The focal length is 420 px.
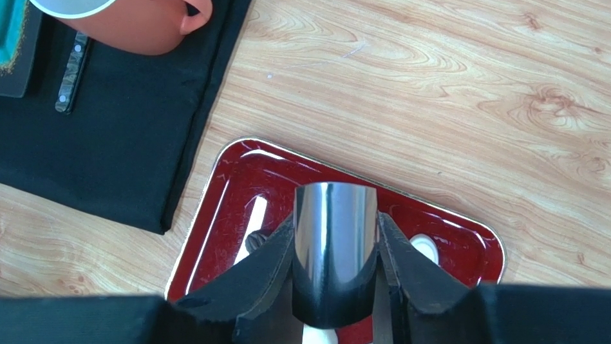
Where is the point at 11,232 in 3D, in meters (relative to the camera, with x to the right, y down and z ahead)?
(-0.260, 0.054, 0.387)

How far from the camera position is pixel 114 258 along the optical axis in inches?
14.55

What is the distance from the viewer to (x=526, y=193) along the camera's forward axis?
31.9cm

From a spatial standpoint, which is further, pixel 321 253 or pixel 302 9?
pixel 302 9

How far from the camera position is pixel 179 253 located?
0.340 m

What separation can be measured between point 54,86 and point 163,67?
10.1 cm

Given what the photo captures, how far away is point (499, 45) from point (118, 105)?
0.326 meters

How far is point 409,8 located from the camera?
34.5cm

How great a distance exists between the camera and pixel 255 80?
36.2cm

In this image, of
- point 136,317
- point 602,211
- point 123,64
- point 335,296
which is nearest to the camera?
point 136,317

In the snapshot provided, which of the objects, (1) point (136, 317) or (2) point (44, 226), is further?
(2) point (44, 226)

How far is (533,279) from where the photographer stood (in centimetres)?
31.3

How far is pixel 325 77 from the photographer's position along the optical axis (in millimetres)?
352

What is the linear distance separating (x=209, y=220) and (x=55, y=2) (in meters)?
0.187

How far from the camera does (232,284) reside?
0.278 feet

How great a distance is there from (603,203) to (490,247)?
0.323 feet

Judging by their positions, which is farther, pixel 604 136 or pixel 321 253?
pixel 604 136

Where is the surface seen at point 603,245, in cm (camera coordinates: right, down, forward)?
(23.4, 5.8, 30.6)

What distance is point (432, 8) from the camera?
342 millimetres

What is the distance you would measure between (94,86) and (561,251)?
41.5cm

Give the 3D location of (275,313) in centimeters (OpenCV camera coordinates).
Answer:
(-0.6, 2.8, 8.1)

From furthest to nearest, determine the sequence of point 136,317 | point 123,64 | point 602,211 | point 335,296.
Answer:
point 123,64
point 602,211
point 335,296
point 136,317

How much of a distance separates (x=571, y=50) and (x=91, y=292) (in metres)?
0.452
